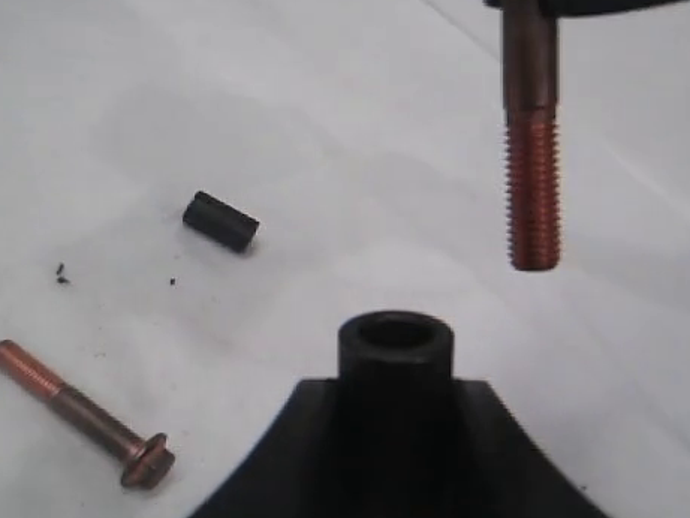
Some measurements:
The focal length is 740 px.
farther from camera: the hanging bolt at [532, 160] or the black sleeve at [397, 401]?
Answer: hanging bolt
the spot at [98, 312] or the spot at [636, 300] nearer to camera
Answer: spot at [98, 312]
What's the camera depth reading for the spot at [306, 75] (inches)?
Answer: 20.5
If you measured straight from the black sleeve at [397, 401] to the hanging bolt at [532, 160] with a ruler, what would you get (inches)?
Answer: 3.0
